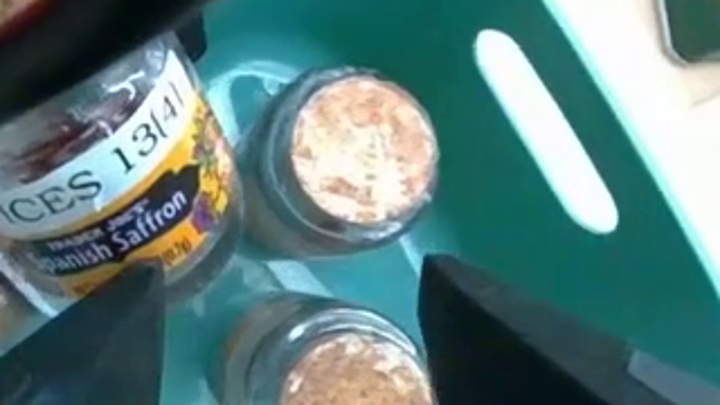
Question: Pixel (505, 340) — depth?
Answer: 8.6 centimetres

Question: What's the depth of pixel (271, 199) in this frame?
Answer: 15.3 centimetres

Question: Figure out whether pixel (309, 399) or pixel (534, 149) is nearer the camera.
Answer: Pixel (309, 399)

